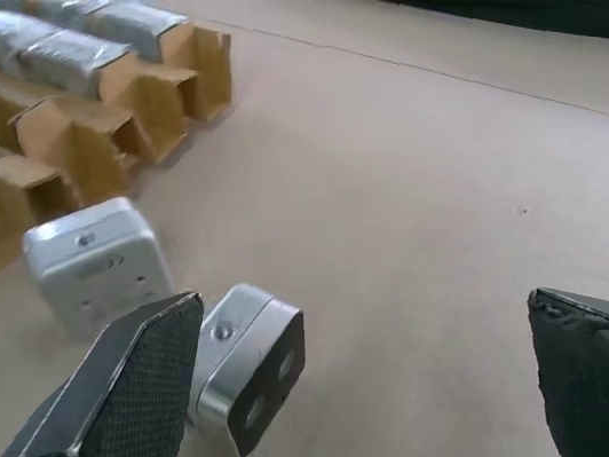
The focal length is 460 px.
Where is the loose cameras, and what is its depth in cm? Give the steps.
Position in the image: (246, 367)
Edges: (202, 431), (279, 300)
Size in the image = √((279 − 202)² + (431 − 300)²) = 152 px
Real size ≈ 4.3 cm
Distance = focal length × real size ÷ size in the image = 460 × 4.3 ÷ 152 = 13.0 cm
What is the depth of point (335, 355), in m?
0.16
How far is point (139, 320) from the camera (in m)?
0.08
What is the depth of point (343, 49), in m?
0.33
